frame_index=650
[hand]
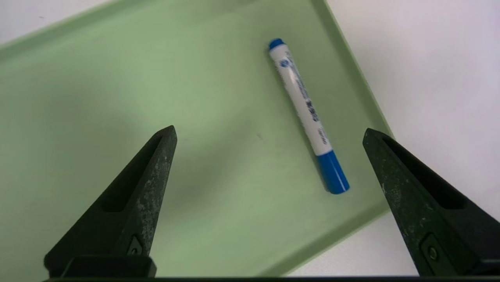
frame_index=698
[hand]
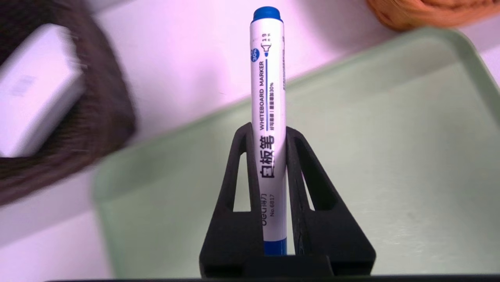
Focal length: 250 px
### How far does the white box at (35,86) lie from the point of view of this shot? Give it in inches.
8.7

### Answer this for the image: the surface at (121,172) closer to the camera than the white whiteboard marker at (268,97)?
no

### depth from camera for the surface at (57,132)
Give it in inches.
9.9

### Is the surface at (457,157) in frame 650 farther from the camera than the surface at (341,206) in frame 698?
yes

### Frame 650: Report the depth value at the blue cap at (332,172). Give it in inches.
8.6

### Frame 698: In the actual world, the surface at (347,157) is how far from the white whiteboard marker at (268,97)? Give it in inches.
5.9

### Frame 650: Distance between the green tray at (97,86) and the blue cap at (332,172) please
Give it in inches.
8.4

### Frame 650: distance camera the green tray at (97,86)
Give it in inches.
8.3

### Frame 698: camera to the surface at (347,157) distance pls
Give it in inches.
9.2

